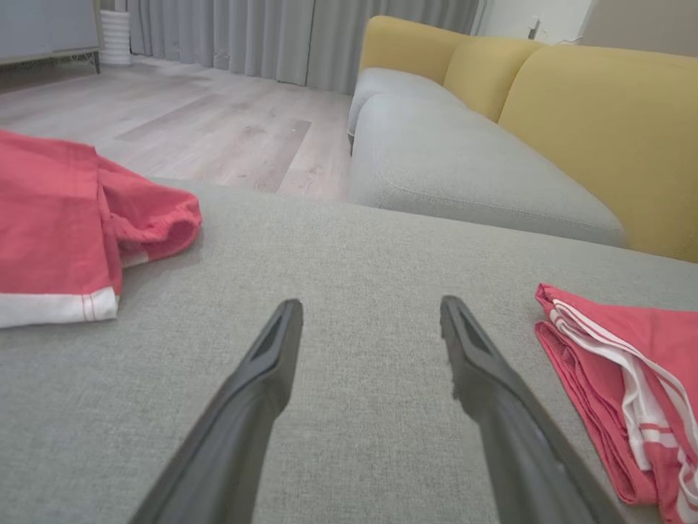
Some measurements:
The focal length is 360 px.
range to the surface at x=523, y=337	10.7 inches
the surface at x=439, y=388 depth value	8.8 inches
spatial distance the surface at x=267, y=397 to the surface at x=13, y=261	9.1 inches
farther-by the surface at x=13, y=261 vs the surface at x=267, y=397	5.4 inches
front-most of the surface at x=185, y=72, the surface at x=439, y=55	the surface at x=439, y=55
